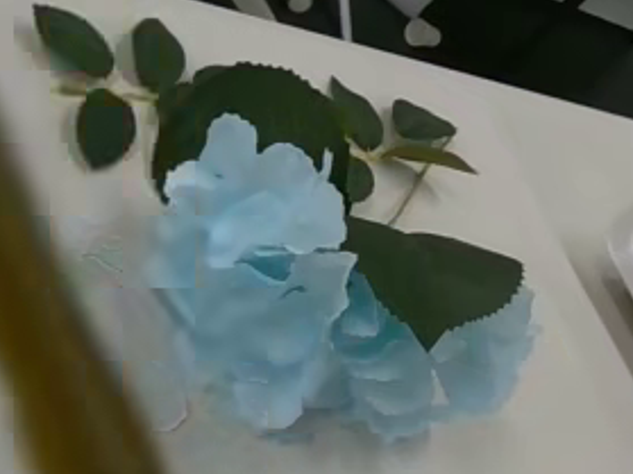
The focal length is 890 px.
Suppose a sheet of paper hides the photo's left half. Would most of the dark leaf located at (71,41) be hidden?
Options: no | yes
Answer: yes
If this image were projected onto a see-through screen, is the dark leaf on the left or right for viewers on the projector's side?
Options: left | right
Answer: left
